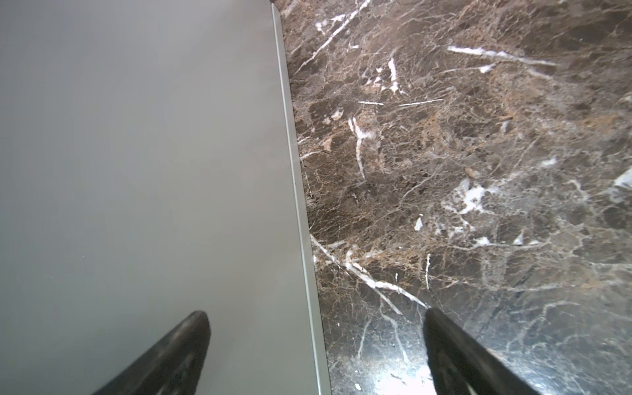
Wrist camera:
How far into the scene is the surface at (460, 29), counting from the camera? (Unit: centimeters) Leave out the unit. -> 21.9
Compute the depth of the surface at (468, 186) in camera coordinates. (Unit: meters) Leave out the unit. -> 0.191
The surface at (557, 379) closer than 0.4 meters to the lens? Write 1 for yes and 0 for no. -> 1
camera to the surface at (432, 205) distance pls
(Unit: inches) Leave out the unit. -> 7.9
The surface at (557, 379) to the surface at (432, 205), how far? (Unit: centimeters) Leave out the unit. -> 13.2
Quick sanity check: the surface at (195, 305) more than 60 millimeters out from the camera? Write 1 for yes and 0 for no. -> 1
